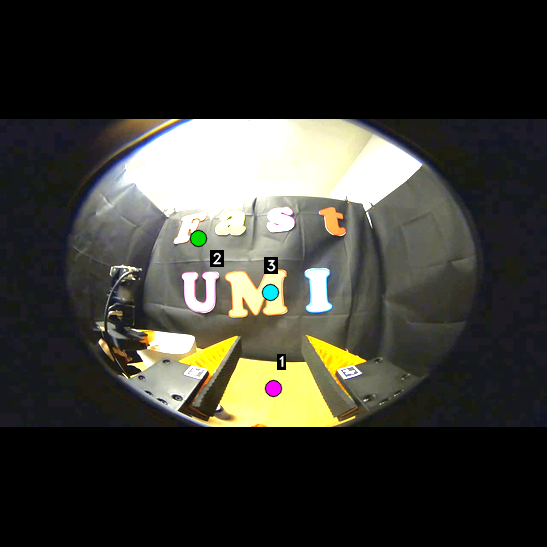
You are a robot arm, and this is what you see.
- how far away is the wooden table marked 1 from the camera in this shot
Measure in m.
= 0.439
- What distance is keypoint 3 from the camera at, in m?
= 0.772
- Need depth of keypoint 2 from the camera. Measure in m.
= 0.867
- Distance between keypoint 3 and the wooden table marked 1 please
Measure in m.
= 0.554
